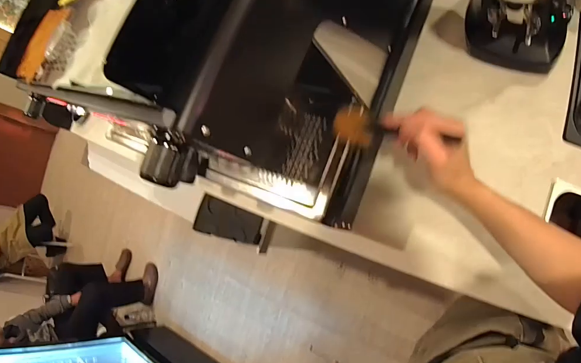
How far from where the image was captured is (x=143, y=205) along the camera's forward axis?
236.7 centimetres

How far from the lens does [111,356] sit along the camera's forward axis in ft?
5.420

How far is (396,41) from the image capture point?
1.776 feet

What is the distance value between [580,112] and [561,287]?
360mm

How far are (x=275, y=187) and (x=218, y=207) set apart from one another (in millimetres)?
358

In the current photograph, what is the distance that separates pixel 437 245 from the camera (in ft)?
1.861

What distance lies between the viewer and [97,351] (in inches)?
61.04

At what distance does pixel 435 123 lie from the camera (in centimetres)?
39.3

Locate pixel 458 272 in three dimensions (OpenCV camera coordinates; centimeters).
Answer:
(27.9, 15.2, 54.4)

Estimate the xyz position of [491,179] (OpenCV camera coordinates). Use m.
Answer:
(0.340, -0.008, 0.549)

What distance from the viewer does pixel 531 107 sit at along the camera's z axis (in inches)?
20.68

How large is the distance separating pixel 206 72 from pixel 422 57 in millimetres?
511

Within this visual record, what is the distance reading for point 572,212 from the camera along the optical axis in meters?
0.555

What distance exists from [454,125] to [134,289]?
2505 mm

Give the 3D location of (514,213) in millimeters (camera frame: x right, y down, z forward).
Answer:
(272, 36, 378)

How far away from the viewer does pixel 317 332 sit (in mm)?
1554

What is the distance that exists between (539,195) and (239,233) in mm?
644
